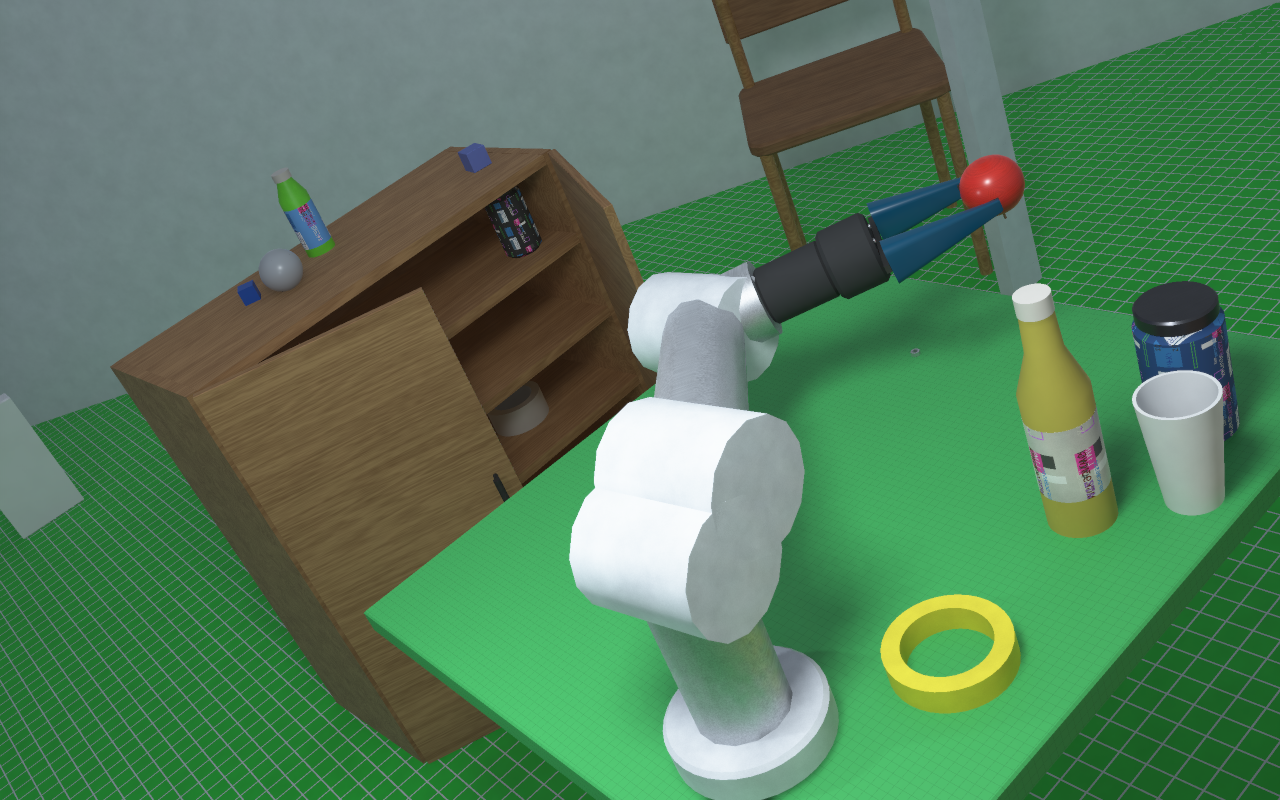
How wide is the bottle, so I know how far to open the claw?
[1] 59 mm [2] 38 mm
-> 1
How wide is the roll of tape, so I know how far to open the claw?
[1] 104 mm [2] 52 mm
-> 1
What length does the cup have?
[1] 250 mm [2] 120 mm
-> 2
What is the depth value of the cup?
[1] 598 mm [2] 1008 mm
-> 2
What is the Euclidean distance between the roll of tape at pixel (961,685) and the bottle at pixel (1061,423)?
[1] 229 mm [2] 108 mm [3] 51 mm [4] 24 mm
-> 1
